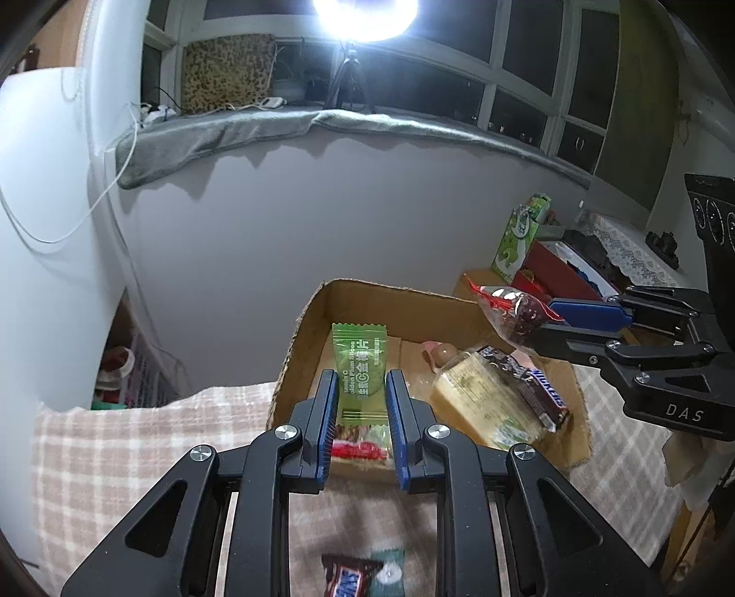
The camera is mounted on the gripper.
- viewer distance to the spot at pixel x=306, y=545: 5.8 in
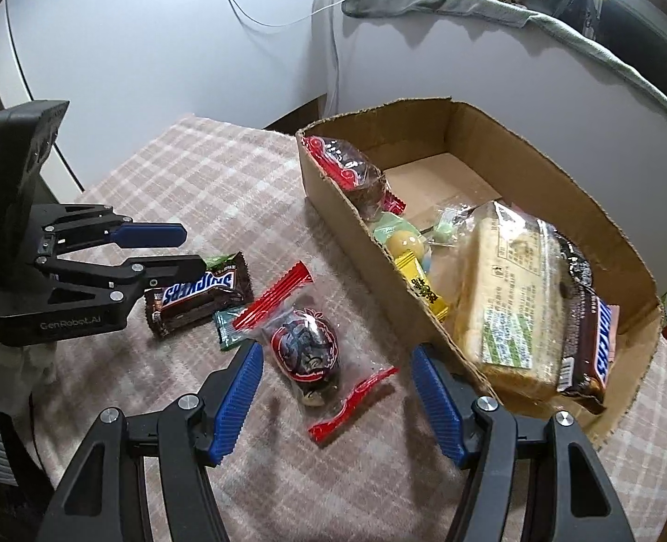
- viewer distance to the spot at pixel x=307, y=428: 5.5 in
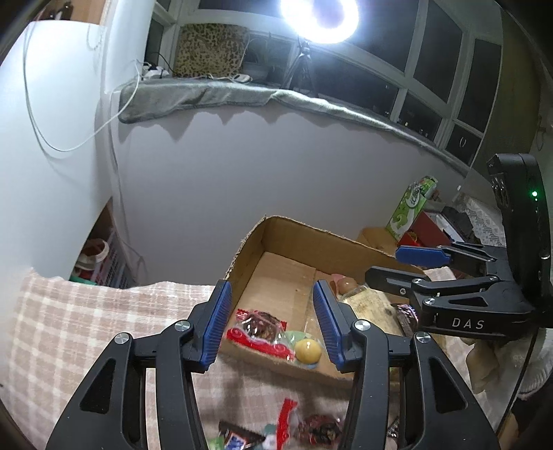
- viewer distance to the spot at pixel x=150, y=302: 8.1 in
